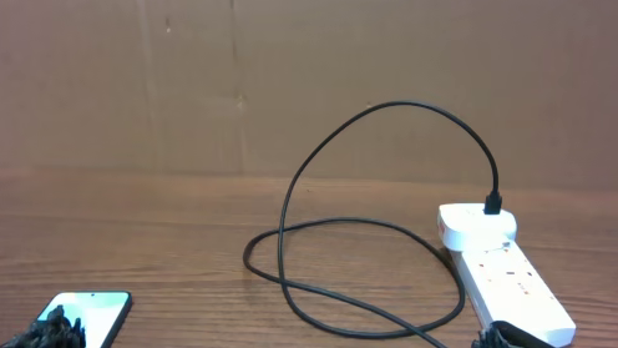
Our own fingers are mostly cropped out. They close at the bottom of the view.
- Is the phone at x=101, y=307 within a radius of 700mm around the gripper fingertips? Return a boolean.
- True
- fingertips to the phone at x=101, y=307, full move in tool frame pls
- Left by 170mm; down by 174mm; forward by 214mm
